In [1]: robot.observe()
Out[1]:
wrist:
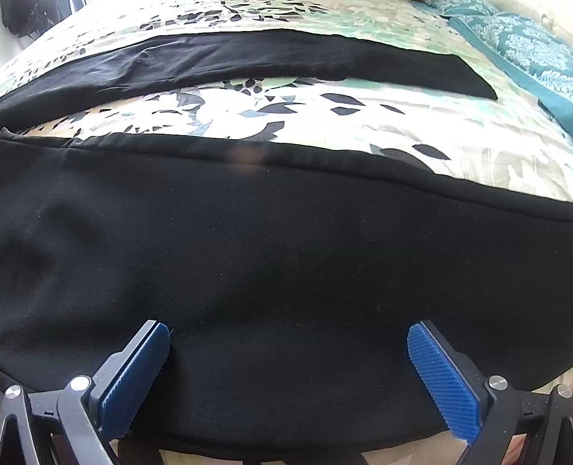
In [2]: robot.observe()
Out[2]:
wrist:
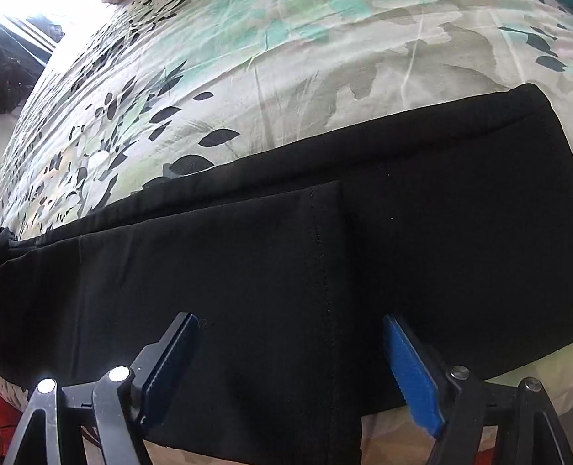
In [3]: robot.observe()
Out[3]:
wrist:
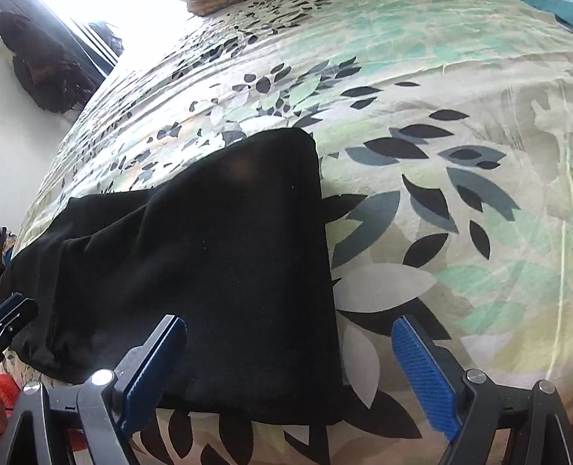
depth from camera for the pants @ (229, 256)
0.15 metres
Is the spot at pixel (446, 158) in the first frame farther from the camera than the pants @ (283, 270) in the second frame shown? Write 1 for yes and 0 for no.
1
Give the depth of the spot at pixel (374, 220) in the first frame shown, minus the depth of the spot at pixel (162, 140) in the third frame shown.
-0.20 metres
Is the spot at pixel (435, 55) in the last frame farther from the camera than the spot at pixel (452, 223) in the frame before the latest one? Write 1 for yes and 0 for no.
1
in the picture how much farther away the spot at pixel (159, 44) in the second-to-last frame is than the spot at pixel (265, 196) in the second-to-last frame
0.17 metres
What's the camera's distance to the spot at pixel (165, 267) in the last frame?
0.18 metres
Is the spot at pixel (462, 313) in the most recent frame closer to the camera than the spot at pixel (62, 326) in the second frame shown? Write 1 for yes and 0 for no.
1
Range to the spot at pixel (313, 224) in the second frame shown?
0.13 metres
